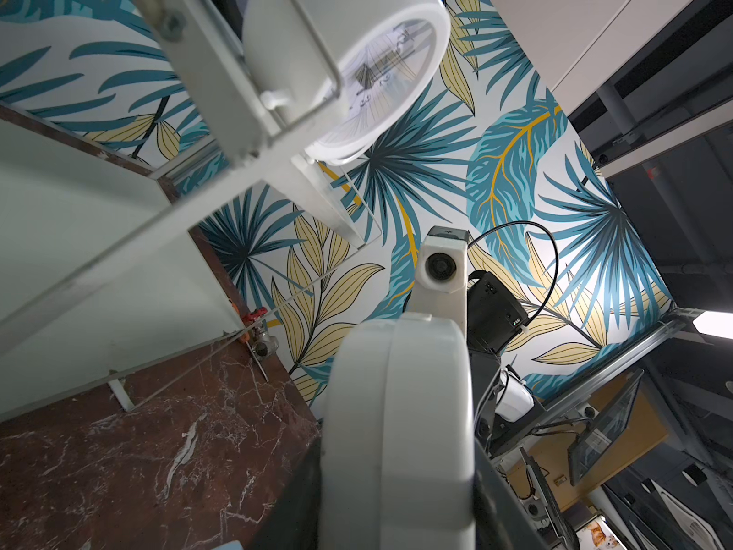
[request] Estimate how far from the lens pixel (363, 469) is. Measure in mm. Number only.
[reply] 76
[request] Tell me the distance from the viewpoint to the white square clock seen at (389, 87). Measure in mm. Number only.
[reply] 164
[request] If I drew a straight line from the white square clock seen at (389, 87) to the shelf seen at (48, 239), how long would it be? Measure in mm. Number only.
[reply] 242
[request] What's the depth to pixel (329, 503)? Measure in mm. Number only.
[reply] 75
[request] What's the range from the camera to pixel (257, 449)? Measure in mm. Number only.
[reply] 540
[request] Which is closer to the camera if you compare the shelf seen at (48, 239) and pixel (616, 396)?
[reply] shelf seen at (48, 239)
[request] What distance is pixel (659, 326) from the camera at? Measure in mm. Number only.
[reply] 729
